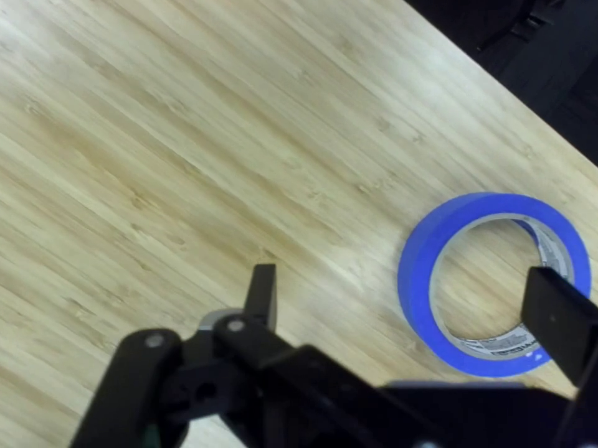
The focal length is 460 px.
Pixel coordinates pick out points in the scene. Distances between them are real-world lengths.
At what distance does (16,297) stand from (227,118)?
0.501ft

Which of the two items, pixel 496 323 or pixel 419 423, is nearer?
pixel 419 423

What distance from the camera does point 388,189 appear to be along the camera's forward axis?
0.262 metres

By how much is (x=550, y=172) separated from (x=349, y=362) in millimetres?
165

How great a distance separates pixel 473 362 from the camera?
25.0 centimetres

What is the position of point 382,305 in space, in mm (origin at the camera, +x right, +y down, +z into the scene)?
(50, 48, 269)

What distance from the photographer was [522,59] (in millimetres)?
1116

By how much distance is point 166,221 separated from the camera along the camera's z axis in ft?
0.847

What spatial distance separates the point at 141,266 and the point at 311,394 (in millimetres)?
199

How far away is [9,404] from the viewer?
0.871 ft

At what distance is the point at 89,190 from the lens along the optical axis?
0.254m

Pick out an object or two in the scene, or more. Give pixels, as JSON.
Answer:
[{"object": "blue ring-shaped tape roll", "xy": [414, 283]}]

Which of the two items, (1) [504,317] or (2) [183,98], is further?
(1) [504,317]

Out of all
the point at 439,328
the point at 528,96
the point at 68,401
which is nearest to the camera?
the point at 439,328

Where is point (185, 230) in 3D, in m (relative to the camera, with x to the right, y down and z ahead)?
(-0.063, 0.004, 0.259)

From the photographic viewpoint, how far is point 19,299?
0.259 meters

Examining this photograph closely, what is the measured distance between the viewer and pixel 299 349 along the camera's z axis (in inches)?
3.86

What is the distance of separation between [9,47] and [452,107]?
23.9 cm
